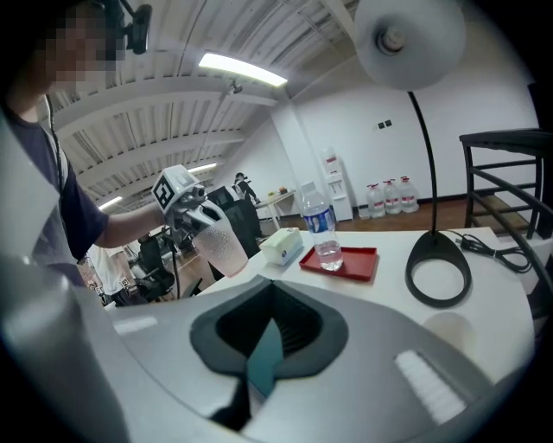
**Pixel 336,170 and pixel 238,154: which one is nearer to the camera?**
pixel 336,170

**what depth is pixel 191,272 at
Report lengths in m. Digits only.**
2.52

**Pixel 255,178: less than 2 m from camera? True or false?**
False.

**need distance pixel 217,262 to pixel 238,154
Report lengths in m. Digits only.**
4.28

